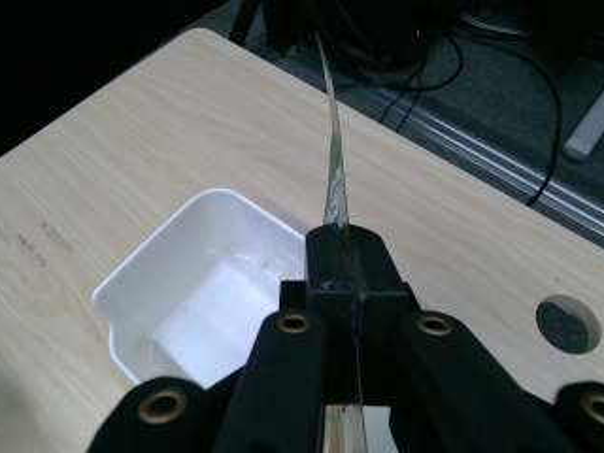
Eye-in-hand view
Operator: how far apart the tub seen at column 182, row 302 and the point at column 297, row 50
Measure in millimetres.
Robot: 1333 millimetres
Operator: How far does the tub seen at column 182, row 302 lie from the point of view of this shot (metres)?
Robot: 0.348 metres
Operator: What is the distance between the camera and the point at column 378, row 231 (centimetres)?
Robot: 38.5 centimetres
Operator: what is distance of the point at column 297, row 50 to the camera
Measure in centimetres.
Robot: 147.8 centimetres
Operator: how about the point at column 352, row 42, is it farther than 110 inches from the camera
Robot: no
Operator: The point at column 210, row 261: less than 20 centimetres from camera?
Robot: no
